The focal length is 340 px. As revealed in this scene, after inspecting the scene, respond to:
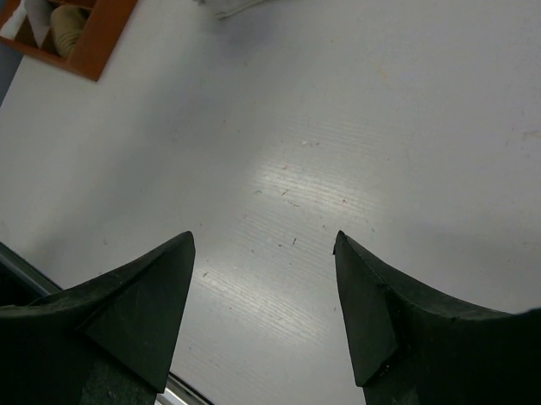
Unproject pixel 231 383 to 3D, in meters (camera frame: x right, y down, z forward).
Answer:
(-0.038, 0.179, 0.336)

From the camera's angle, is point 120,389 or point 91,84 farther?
point 91,84

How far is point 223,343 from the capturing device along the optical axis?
348 millimetres

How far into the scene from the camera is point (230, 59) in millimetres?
420

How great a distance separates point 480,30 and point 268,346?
356 millimetres

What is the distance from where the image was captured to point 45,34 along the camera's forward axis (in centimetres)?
52.7

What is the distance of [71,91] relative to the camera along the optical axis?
1.795ft

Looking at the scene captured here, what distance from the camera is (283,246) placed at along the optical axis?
0.34 metres

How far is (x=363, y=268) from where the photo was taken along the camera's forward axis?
0.10 meters

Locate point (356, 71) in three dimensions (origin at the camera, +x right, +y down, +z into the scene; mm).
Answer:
(89, -136, 347)

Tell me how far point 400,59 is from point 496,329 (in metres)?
0.34

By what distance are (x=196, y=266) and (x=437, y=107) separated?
11.60 inches

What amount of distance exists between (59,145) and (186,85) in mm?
247

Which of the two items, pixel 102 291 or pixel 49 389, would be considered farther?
pixel 102 291

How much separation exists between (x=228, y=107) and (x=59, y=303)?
1.185 feet

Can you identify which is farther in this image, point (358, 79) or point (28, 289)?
point (28, 289)

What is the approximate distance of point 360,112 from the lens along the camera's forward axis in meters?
0.34

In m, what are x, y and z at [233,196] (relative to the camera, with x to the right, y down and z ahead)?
(-0.041, -0.007, 0.379)

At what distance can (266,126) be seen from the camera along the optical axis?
0.38m

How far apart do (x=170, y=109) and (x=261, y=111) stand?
0.446 ft

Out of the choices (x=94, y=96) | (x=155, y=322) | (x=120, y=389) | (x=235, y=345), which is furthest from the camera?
(x=94, y=96)

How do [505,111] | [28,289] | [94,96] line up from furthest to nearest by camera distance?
[94,96]
[28,289]
[505,111]

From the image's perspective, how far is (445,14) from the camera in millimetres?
320
